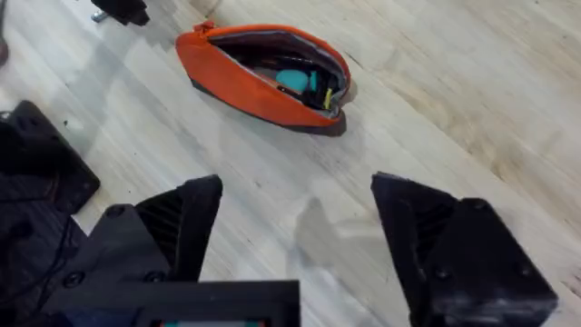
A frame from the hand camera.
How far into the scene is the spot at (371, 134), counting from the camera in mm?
428
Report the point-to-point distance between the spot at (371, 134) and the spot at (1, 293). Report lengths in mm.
1890
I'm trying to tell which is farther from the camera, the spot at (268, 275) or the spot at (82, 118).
spot at (82, 118)
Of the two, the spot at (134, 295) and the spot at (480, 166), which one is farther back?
spot at (480, 166)
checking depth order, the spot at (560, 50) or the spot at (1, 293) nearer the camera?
spot at (560, 50)
